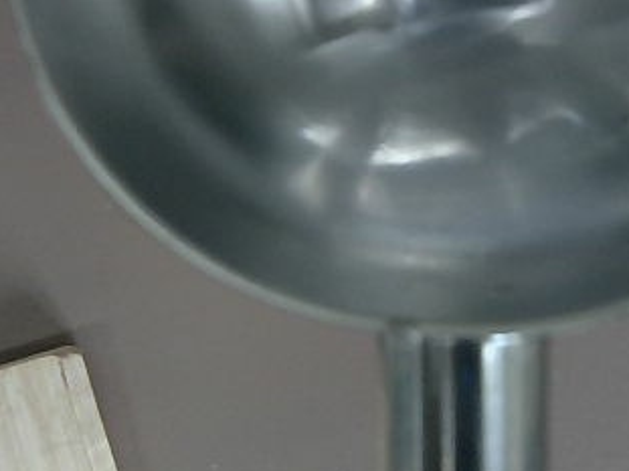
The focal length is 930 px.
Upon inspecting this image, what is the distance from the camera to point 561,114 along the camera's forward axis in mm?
116

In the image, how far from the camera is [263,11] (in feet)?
0.372

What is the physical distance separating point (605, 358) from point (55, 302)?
0.640 feet

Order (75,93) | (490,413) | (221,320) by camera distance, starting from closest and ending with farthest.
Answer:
1. (490,413)
2. (75,93)
3. (221,320)

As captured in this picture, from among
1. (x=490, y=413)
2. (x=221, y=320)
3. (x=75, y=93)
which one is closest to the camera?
(x=490, y=413)

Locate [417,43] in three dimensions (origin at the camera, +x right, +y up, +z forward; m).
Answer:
(0.012, 0.023, 0.111)

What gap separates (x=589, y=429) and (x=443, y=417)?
25.3cm

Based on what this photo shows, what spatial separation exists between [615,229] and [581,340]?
204mm

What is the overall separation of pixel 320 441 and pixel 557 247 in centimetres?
23.0

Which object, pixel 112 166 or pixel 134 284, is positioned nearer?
pixel 112 166

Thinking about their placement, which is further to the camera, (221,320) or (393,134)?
(221,320)

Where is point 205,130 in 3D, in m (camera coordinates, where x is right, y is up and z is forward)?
(-0.013, 0.013, 0.114)

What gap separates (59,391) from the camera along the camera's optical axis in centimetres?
32.9

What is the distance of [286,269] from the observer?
11.0 centimetres

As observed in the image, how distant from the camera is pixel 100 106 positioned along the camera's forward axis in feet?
0.364

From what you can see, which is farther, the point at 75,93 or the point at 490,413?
the point at 75,93

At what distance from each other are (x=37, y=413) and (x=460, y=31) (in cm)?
26.2

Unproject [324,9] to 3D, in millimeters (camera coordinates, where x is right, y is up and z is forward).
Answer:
(1, 27, 112)

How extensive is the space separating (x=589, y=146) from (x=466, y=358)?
47 mm

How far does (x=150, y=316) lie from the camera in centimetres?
33.9

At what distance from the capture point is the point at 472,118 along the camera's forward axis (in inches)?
4.45

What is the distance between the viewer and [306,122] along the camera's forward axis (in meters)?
0.114

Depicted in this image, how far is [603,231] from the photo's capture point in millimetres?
117
